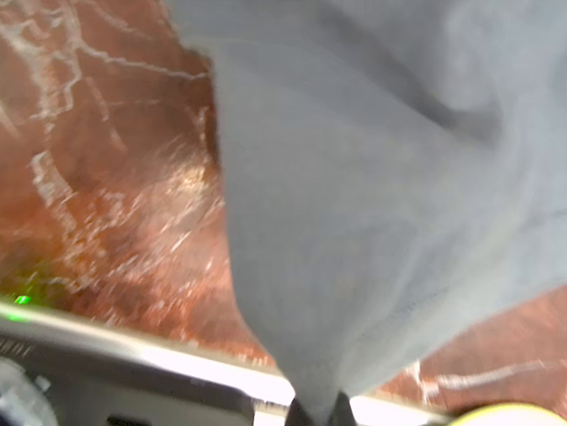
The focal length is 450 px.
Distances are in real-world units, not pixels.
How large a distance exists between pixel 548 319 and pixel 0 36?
0.214 m

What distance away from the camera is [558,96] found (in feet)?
0.451

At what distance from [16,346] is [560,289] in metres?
0.200

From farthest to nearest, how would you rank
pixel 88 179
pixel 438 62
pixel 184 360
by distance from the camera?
pixel 184 360
pixel 88 179
pixel 438 62

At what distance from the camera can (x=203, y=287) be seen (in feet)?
0.550

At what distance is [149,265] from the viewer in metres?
0.164

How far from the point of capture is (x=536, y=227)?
15.9 cm

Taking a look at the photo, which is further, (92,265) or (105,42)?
(92,265)

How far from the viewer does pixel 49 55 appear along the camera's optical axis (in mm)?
137

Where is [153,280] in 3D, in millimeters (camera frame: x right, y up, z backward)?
(-45, -21, -166)

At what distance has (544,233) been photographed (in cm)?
16.1

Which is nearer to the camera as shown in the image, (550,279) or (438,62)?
(438,62)

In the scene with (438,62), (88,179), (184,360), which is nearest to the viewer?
(438,62)

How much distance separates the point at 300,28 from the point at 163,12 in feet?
0.135

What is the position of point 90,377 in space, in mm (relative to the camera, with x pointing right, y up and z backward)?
(-67, -53, -170)

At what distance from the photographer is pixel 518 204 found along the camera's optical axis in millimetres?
152

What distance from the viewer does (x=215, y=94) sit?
5.56 inches

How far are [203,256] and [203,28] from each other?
7.2 centimetres

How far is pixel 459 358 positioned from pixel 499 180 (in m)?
0.075

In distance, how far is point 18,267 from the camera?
16.3 cm

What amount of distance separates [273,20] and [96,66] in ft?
0.182

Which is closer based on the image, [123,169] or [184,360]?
[123,169]

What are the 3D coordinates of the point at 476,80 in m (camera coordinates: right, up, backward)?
(0.061, 0.039, -0.133)
